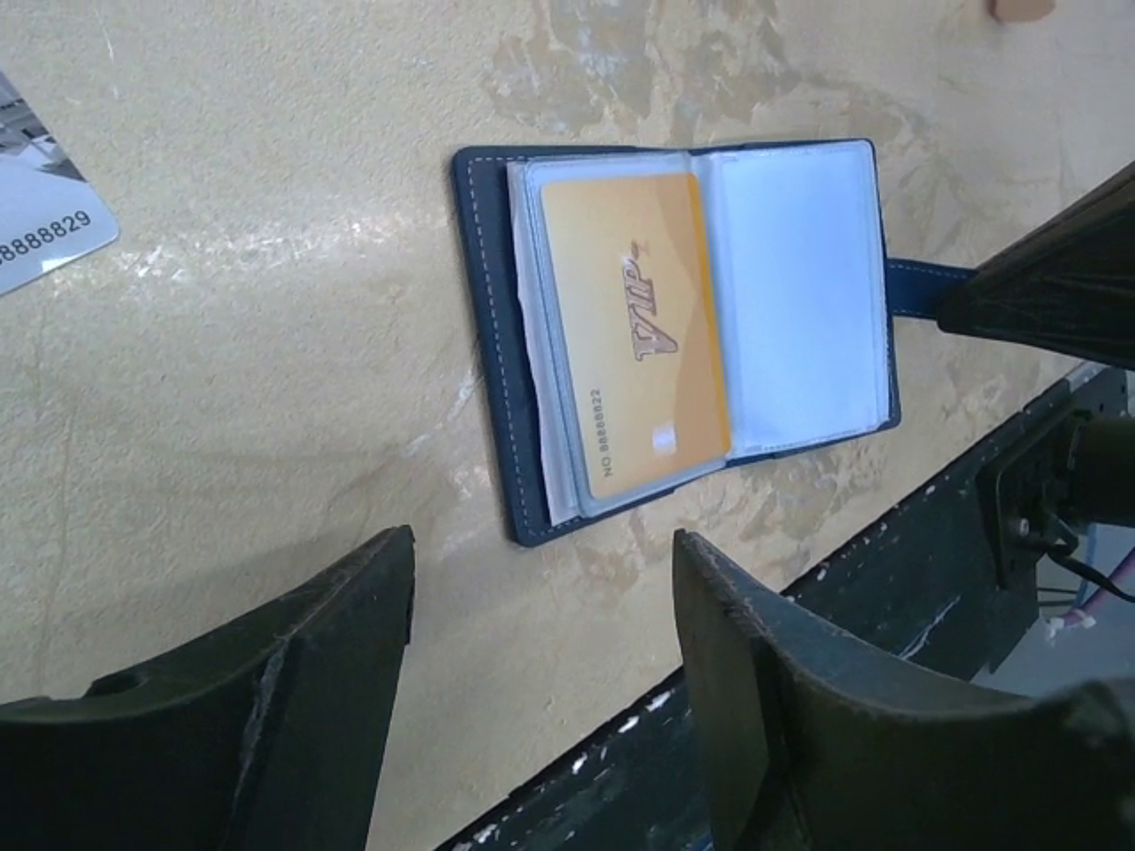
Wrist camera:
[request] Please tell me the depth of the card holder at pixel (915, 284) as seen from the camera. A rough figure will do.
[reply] 25 cm
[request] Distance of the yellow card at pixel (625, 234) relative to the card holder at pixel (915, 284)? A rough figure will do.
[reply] 12 cm
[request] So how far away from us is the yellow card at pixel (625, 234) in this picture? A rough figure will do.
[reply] 19 cm
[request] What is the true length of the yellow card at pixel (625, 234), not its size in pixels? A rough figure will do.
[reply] 8 cm
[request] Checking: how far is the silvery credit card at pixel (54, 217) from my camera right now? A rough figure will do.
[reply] 12 cm
